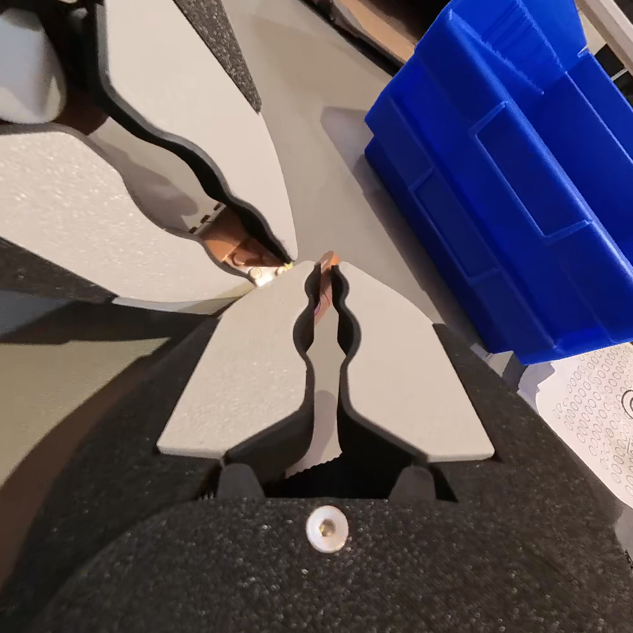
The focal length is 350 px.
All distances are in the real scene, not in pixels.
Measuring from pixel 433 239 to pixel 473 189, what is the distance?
4.9cm

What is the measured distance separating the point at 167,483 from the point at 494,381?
7.0 centimetres

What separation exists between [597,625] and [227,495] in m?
0.052

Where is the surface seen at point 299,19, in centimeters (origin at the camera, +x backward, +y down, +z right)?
(-29.5, -27.5, -1.5)

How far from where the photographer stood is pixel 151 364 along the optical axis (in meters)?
0.136

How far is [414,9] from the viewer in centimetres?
47.0

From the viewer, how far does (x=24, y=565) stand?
53 mm

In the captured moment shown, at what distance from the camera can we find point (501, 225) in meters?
0.200

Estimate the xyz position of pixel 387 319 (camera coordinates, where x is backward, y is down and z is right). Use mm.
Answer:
(-97, 0, 20)

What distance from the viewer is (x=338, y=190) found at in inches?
9.18

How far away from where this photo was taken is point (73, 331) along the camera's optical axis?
12.7cm

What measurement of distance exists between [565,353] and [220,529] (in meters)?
0.219

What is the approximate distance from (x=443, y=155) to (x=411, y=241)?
0.217ft

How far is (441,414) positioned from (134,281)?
8.3 cm

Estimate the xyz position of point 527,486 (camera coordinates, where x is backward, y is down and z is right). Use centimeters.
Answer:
(-6.1, 2.9, 3.7)

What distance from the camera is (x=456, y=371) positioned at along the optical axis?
0.082m

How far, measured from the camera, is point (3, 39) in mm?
70

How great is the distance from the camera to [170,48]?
0.080 metres
